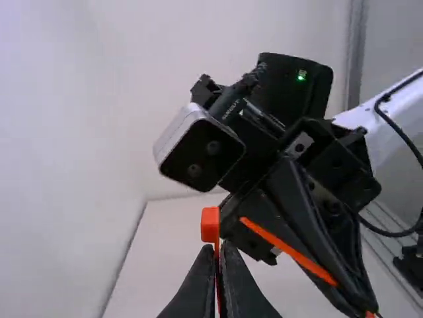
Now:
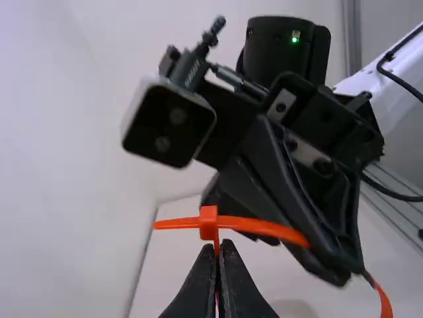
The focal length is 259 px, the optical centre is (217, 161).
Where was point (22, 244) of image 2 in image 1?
[16, 225]
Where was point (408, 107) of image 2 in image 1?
[396, 147]
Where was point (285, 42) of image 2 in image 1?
[292, 79]
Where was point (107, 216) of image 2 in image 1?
[97, 206]
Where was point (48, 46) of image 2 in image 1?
[63, 34]
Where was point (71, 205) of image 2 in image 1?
[65, 192]
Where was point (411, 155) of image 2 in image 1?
[394, 184]
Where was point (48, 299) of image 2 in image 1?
[33, 280]
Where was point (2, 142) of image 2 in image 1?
[9, 123]
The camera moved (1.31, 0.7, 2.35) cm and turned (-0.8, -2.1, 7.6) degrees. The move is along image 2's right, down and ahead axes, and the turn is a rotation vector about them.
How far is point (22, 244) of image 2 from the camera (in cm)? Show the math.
Same point in image 1: (16, 225)
Lens distortion: small
With the camera's turn undone = (16, 225) rotated by (0.8, 2.1, -7.6) degrees = (41, 244)
Shift in x = 41 - 22 = 19 px
Pixels from centre = 41 - 217 = -176 px
Depth = (focal length * move right - pixels from centre * move ahead) / shift = (259 * 1.31 - (-176) * 2.35) / 19 = (339.29 - (-413.6)) / 19 = 752.89 / 19 = 39.6 cm
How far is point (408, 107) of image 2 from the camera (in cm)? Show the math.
Same point in image 1: (396, 147)
Lens distortion: small
With the camera's turn undone = (396, 147) rotated by (0.8, 2.1, -7.6) degrees = (407, 118)
Shift in y = 118 - 107 = 11 px
Pixels from centre = 118 - 161 = -43 px
Depth = (focal length * move down - pixels from centre * move ahead) / shift = (259 * 0.7 - (-43) * 2.35) / 11 = (181.3 - (-101.05)) / 11 = 282.35 / 11 = 25.7 cm
